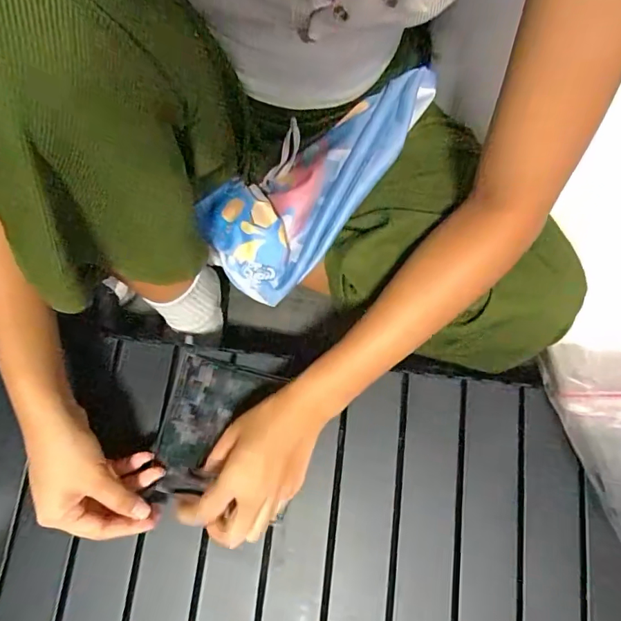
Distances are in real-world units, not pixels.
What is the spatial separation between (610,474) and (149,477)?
41.2 cm

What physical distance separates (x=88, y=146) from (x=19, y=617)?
0.41 m

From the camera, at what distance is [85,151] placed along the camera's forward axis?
260mm

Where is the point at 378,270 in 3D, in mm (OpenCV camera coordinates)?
(62, -37, 412)

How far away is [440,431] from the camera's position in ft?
1.51

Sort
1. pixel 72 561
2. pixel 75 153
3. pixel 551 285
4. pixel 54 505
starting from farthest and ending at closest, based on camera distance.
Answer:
pixel 72 561 > pixel 551 285 > pixel 54 505 > pixel 75 153

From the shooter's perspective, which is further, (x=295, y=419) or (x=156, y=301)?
(x=156, y=301)

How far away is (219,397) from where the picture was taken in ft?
1.43

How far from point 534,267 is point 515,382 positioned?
0.462 feet

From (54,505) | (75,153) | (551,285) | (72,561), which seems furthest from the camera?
(72,561)

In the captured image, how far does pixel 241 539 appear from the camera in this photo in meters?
0.34

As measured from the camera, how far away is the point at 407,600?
0.41m

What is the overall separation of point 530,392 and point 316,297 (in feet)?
0.82

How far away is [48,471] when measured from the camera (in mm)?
340

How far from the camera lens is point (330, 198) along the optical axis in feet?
1.50

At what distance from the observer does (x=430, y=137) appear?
0.48 metres

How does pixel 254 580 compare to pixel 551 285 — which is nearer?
pixel 551 285

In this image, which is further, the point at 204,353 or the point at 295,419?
the point at 204,353

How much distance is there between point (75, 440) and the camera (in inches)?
13.71

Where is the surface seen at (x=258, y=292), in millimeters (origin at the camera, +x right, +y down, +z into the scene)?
(-59, -20, 519)

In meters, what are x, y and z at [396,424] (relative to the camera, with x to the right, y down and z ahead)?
(0.085, 0.113, 0.446)

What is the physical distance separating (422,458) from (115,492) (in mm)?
286

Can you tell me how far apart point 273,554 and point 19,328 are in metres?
0.29
